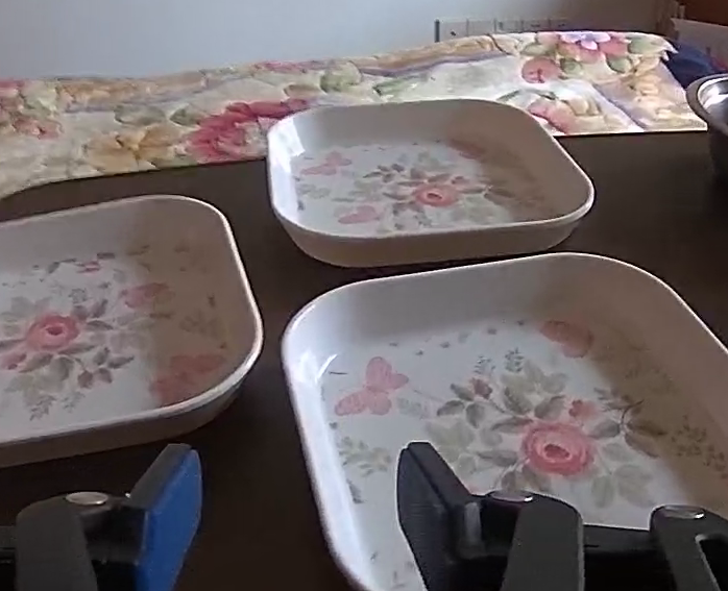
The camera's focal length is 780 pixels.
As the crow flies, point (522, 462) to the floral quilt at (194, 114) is 1.028 m.
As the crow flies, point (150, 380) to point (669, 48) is 1.342 m.
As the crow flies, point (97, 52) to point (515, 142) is 1.820 m.
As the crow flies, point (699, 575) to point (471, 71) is 1.300 m.
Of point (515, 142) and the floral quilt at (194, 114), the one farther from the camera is the floral quilt at (194, 114).
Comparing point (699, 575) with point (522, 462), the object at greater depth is point (522, 462).
